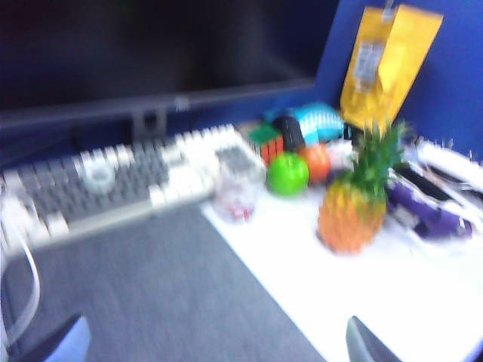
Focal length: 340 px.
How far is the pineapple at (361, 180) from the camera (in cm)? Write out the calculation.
True size ≈ 20.4 cm
Edges: (340, 251), (377, 127)
Size in pixels = √((377 − 340)² + (251 − 127)²) = 129 px
Depth = focal length × true size / size in pixels = 340 × 20.4 / 129 = 53.8 cm
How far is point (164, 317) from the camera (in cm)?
39.9
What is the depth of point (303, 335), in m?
0.414
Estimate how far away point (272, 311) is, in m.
0.432
